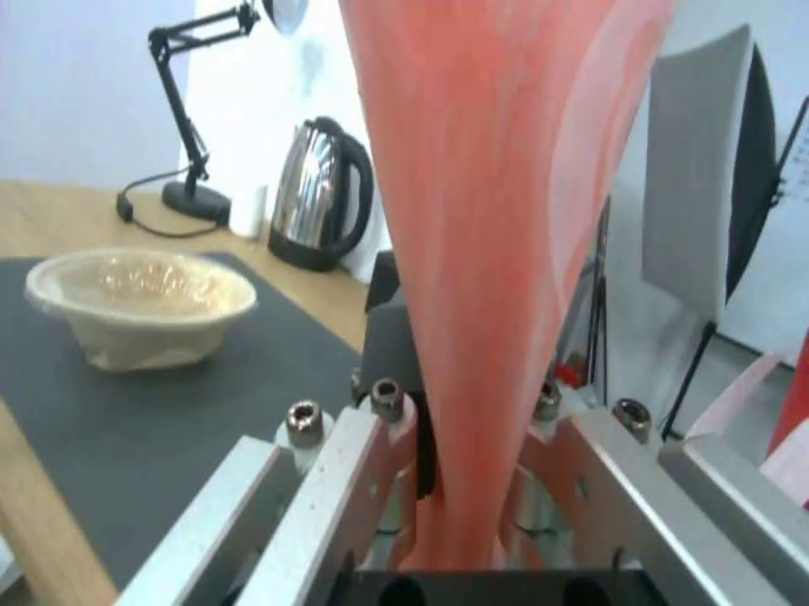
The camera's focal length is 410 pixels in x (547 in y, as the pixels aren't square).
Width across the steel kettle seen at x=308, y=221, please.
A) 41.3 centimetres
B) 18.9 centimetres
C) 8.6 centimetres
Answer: B
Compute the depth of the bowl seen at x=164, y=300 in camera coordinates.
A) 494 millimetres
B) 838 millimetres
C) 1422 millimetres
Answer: A
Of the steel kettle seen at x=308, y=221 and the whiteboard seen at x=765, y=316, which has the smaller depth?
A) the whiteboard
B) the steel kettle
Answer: B
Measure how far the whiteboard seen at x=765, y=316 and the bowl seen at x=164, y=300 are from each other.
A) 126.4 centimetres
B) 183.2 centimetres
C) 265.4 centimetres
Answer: C
